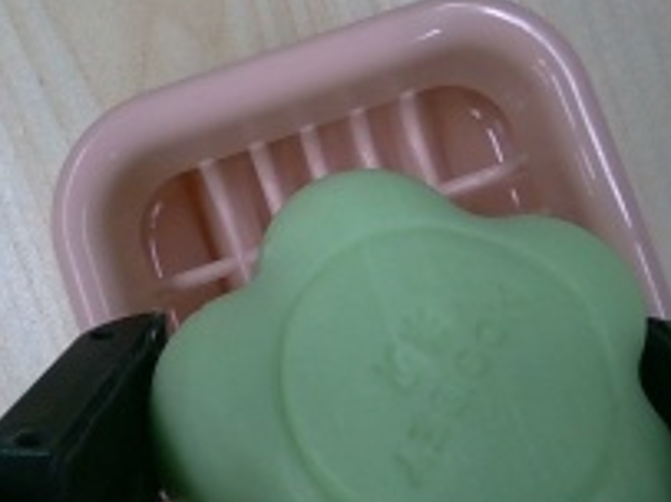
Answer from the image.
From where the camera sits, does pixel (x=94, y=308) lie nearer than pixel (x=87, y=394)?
nope
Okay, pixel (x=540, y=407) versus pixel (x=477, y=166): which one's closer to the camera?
pixel (x=540, y=407)
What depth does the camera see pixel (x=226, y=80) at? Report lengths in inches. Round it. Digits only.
4
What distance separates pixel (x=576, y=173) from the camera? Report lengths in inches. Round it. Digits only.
4
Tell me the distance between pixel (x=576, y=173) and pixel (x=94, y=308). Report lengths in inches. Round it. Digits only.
3
